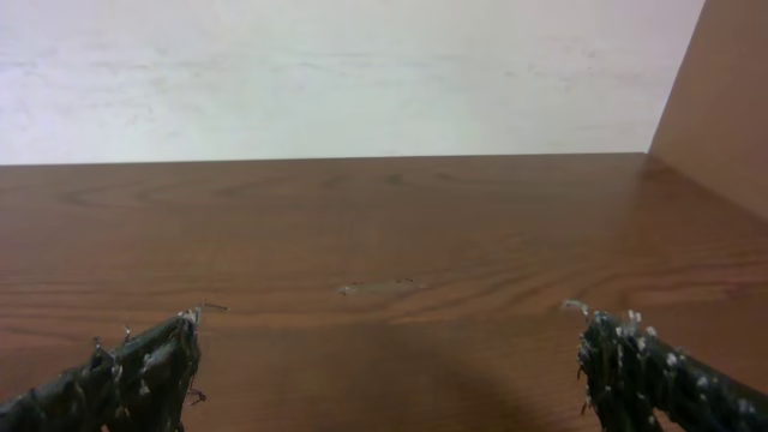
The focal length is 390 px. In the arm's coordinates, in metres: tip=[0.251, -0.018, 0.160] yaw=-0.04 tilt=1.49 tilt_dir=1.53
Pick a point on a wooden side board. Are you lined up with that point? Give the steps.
Wooden side board: pixel (519, 233)
Spot straight below the gripper: below the picture
Offset right in the picture ≈ 0.159 m
Offset up in the picture ≈ 0.324 m
Picture right, in the arm's axes = (cos(yaw), sin(yaw)) = (cos(-0.04), sin(-0.04)) = (0.999, -0.040)
Picture up, in the arm's axes = (-sin(yaw), cos(yaw)) = (0.040, 0.999)
Move = offset right · picture right + offset up · picture up = 0.159 · (0.999, -0.040) + 0.324 · (0.040, 0.999) = (0.172, 0.317) m
New position = tip + move = (0.251, -0.018) + (0.172, 0.317) = (0.423, 0.299) m
Length of the move = √(0.172² + 0.317²) = 0.361 m
Lined up (within 0.02 m)? 0.361 ≥ 0.02, so no
